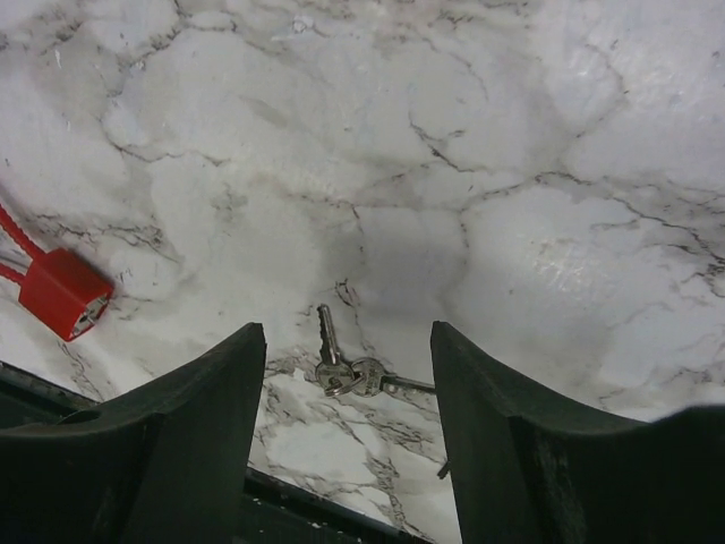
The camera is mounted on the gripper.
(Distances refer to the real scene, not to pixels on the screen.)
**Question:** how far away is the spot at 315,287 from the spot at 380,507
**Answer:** About 13.0 centimeters.

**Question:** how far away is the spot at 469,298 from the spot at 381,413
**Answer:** About 7.3 centimeters.

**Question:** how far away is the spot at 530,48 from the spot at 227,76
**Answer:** About 10.8 centimeters.

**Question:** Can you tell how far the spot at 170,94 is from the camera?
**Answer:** About 17.2 centimeters.

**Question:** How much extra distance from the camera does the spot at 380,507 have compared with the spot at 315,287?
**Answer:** About 4.4 centimeters.

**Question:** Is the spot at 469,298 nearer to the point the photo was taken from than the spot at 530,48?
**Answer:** No.

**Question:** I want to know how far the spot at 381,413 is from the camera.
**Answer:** About 21.1 centimeters.

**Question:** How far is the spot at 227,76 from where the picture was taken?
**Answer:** About 16.5 centimeters.

